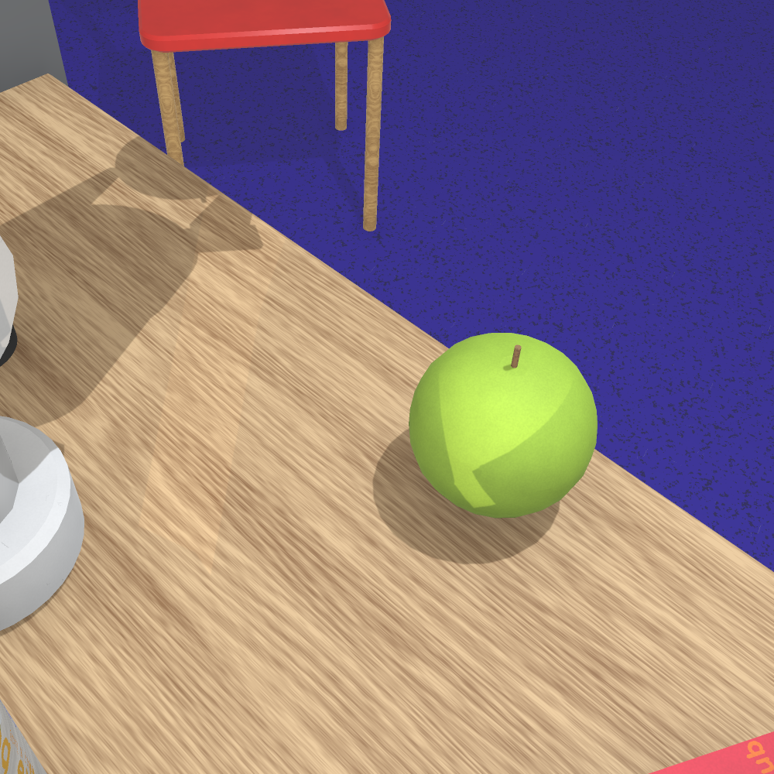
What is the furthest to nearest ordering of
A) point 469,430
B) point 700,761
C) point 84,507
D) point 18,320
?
point 18,320 → point 84,507 → point 469,430 → point 700,761

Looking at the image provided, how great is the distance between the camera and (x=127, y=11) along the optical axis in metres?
2.584

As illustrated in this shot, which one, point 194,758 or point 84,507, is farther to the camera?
point 84,507

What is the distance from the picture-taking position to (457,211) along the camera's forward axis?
2055mm

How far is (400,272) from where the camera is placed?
1915mm

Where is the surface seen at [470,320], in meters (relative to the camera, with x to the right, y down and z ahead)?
(0.161, -0.128, 1.829)

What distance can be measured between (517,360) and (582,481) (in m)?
0.084

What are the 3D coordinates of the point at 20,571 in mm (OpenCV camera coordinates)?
(-131, 66, 338)

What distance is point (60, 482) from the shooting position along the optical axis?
1.183 ft

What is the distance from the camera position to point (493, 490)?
358 mm

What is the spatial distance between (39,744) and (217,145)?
1996 mm

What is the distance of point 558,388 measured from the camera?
1.178 feet

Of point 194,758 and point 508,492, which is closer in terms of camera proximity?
point 194,758

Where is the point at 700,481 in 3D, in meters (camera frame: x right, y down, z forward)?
(0.528, 0.160, 1.591)

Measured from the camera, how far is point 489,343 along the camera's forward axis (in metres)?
0.372

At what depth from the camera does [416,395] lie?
0.378 m

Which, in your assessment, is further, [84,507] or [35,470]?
[84,507]

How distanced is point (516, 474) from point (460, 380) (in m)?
0.042

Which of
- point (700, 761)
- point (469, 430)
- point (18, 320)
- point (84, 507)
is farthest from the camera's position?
point (18, 320)

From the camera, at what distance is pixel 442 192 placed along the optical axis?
2099mm

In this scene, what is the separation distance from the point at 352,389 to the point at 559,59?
2291mm

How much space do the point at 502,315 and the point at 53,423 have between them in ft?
4.844

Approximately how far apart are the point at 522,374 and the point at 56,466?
0.599 ft
